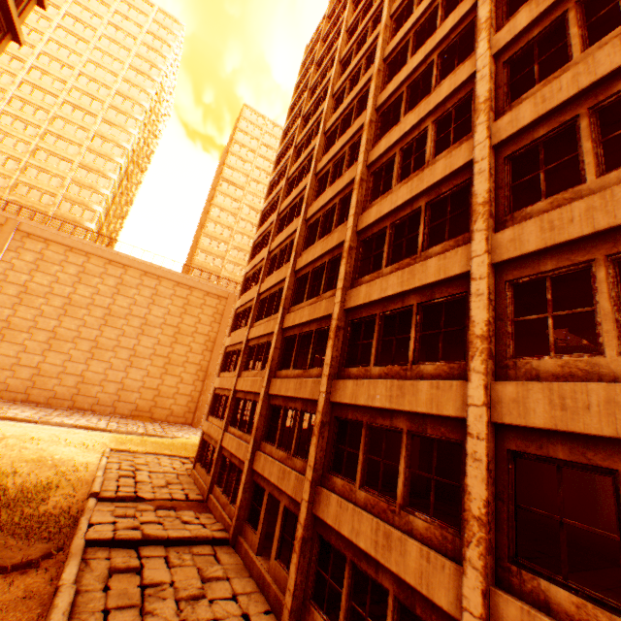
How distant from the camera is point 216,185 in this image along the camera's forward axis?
59938 millimetres

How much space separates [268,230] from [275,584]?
65.9 ft

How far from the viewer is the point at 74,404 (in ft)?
111

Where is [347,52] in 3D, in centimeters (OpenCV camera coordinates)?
(234, -1613, 1944)

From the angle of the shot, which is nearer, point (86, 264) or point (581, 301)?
point (581, 301)

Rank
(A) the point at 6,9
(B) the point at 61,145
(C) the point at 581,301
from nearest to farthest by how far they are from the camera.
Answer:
(C) the point at 581,301, (A) the point at 6,9, (B) the point at 61,145

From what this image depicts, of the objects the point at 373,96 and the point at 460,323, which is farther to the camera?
the point at 373,96

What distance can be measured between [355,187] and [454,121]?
3794mm

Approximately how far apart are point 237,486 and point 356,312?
1011cm

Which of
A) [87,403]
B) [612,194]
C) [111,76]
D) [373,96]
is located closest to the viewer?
[612,194]

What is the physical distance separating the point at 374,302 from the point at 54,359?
3884 centimetres

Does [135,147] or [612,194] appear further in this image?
[135,147]

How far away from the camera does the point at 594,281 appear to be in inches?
188

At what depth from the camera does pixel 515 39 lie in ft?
24.9

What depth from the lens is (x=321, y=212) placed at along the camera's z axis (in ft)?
49.7

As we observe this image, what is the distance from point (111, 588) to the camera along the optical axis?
325 inches

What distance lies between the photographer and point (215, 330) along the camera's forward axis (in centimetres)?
4284

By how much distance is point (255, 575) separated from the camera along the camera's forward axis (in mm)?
10109

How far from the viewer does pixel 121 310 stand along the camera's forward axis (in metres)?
37.7

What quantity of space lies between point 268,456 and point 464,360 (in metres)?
8.72

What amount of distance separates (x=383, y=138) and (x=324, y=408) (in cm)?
1022

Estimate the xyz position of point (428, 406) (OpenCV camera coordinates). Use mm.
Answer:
(2444, 1982, 6438)

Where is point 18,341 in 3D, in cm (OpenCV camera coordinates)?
(-3058, 321, 3256)
